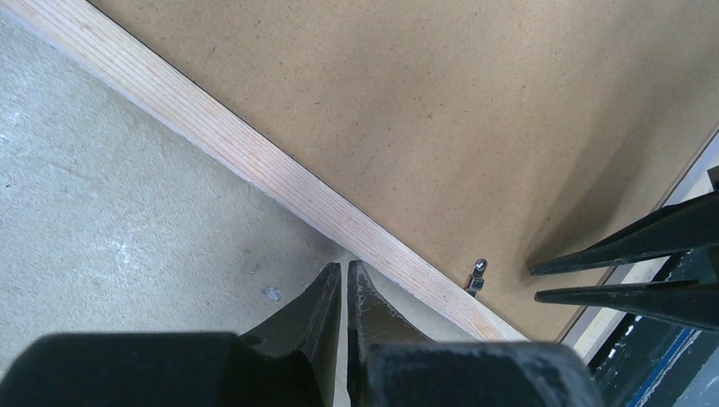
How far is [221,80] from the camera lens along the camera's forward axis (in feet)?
0.38

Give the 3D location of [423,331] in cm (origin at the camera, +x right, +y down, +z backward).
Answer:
(3.0, 6.4, -18.7)

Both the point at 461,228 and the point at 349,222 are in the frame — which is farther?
the point at 461,228

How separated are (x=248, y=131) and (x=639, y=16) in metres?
0.20

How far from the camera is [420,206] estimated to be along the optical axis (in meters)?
0.16

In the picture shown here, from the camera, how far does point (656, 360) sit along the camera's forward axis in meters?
0.28

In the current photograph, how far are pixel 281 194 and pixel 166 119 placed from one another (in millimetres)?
42

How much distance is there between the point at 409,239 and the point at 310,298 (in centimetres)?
7.1

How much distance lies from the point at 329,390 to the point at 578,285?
0.18 meters

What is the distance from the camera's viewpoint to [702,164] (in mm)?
220

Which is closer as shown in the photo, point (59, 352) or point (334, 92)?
point (59, 352)

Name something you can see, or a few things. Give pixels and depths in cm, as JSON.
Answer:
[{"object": "small metal clip", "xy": [477, 276], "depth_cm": 18.1}]

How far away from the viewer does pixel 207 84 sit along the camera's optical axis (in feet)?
0.38

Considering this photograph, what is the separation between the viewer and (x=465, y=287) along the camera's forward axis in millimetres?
181

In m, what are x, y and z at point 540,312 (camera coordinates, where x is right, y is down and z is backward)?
(0.100, 0.060, -0.207)

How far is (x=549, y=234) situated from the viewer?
0.19m

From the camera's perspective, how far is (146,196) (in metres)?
0.13

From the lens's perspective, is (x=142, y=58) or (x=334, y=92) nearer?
(x=142, y=58)
